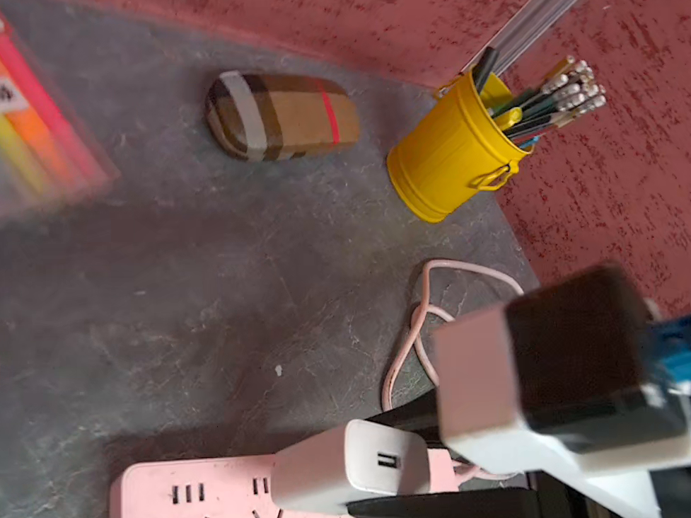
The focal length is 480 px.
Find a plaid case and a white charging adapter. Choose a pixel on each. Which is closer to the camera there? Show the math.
Plaid case: pixel (274, 116), depth: about 37.0 cm
White charging adapter: pixel (363, 461), depth: about 18.7 cm
Comparison: 18.7 < 37.0
Closer to the camera: white charging adapter
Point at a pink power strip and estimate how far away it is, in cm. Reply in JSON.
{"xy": [193, 511], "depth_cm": 22.5}
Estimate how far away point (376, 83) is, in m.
0.567
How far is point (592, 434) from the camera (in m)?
0.101
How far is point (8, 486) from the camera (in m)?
0.209
